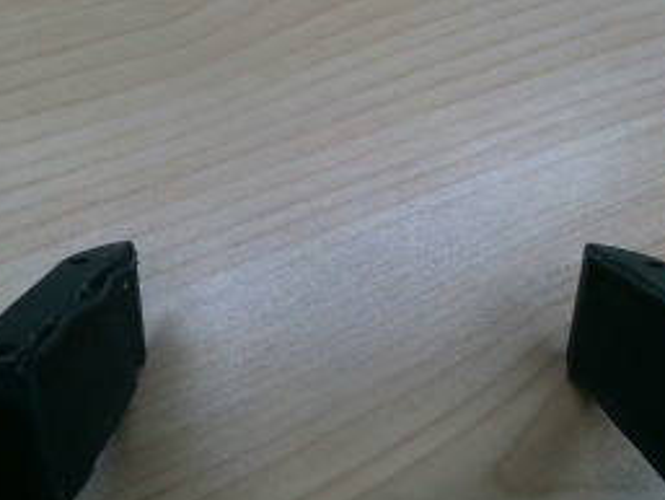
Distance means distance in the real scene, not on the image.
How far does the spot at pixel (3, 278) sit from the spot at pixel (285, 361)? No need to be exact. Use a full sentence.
The 3D distance between the spot at pixel (285, 361) and the spot at pixel (3, 278) comes to 58 mm.

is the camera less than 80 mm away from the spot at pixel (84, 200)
No

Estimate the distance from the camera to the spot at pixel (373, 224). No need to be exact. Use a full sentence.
As far as I can tell, the spot at pixel (373, 224) is 116 mm from the camera.

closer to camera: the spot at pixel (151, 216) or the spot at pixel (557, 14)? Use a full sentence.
Comparing the spot at pixel (151, 216) and the spot at pixel (557, 14), the smaller distance from the camera belongs to the spot at pixel (151, 216).

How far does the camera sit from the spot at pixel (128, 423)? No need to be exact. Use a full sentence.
The range from the camera to the spot at pixel (128, 423) is 95 mm.

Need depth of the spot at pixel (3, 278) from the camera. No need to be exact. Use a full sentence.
The estimated depth of the spot at pixel (3, 278) from the camera is 106 mm.

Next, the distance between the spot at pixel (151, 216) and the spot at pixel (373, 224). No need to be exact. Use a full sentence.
distance from the spot at pixel (151, 216) to the spot at pixel (373, 224) is roughly 46 mm

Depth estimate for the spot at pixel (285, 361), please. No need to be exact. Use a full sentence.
The camera sees the spot at pixel (285, 361) at a depth of 102 mm.

